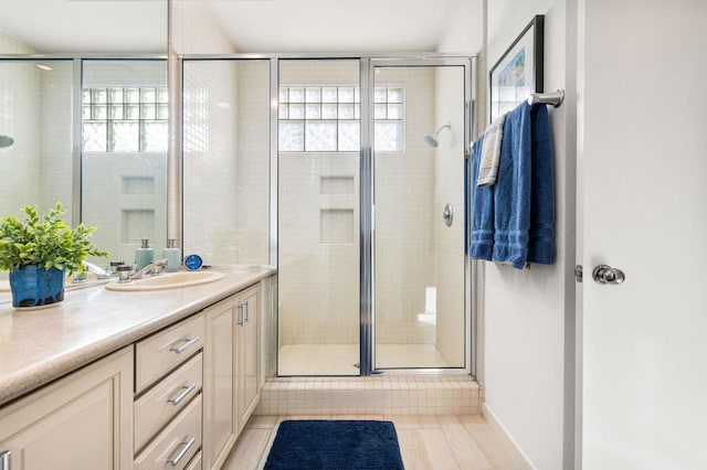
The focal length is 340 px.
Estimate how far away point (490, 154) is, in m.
1.566
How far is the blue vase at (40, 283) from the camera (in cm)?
98.8
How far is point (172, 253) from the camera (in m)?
2.027
